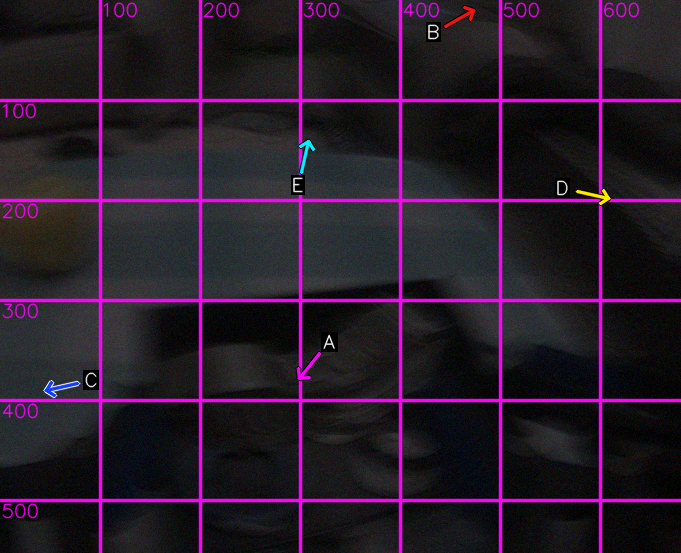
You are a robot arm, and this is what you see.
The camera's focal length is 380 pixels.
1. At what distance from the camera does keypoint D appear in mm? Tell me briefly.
Estimated at 519 millimetres.
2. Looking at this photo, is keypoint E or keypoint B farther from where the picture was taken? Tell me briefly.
I think keypoint B.
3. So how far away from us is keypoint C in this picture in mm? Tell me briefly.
Somewhere near 179 millimetres.
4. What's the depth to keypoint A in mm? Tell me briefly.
100 millimetres, roughly.
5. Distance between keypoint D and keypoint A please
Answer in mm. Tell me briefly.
Approximately 650 millimetres.
